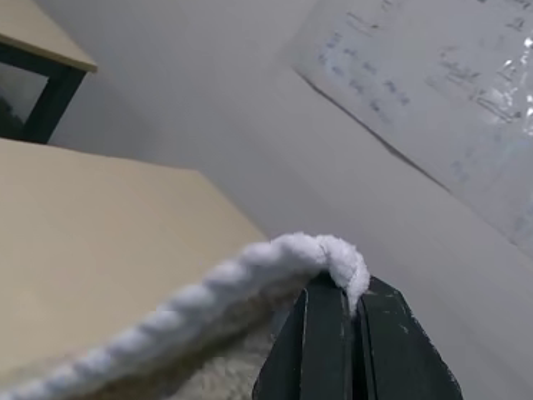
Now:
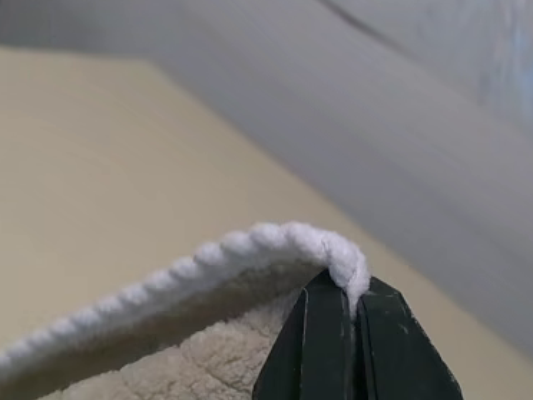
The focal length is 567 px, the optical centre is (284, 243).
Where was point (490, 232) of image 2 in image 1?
[518, 370]
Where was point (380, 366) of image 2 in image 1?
on the gripper
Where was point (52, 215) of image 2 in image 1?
[98, 317]
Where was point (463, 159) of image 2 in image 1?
[494, 293]
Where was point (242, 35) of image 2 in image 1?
[290, 153]
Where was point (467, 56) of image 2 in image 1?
[503, 195]
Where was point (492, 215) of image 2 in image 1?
[520, 352]
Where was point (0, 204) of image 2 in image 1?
[53, 301]
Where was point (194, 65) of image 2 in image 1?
[240, 175]
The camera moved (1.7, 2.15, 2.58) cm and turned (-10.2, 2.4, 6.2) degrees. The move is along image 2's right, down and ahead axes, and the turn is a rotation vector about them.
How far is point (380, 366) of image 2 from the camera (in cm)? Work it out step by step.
In image 1: it moves with the camera, so can't triangulate
Estimated depth ≈ 8.9 cm
